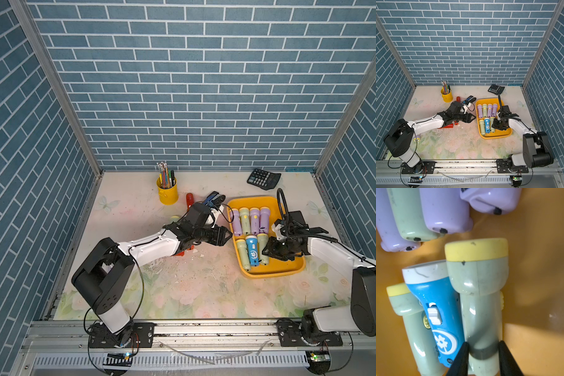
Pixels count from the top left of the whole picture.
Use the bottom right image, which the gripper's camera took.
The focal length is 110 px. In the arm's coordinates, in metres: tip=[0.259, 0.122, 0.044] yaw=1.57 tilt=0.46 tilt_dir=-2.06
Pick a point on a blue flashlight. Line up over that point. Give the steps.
Blue flashlight: at (436, 305)
Where the gripper would land: (481, 345)
Offset right in the picture ≈ -0.036 m
Offset up in the picture ≈ 0.035 m
Picture right, in the arm's axes = (cos(yaw), sin(yaw)) = (cos(1.57), sin(1.57)) = (0.001, 1.000)
Picture up, in the arm's axes = (-sin(yaw), cos(yaw)) = (-1.000, 0.001)
Move = offset right × picture right + offset up × picture up = -0.036 × (0.001, 1.000) + 0.035 × (-1.000, 0.001) = (-0.035, -0.036) m
Goal = tip + move = (0.259, 0.122) + (-0.035, -0.036) = (0.224, 0.086) m
Length of the move = √((-0.035)² + (-0.036)²) = 0.050 m
Already lined up (within 0.02 m)? 0.050 ≥ 0.02, so no
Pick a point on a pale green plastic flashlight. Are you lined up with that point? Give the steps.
Pale green plastic flashlight: at (479, 289)
Where the gripper would land: (481, 345)
Offset right in the picture ≈ 0.005 m
Offset up in the picture ≈ 0.054 m
Picture right, in the arm's axes = (cos(yaw), sin(yaw)) = (cos(1.57), sin(1.57)) = (0.001, 1.000)
Picture up, in the arm's axes = (-sin(yaw), cos(yaw)) = (-1.000, 0.001)
Move = offset right × picture right + offset up × picture up = 0.005 × (0.001, 1.000) + 0.054 × (-1.000, 0.001) = (-0.054, 0.005) m
Goal = tip + move = (0.259, 0.122) + (-0.054, 0.005) = (0.205, 0.127) m
Length of the move = √((-0.054)² + 0.005²) = 0.054 m
Lined up (within 0.02 m)? 0.054 ≥ 0.02, so no
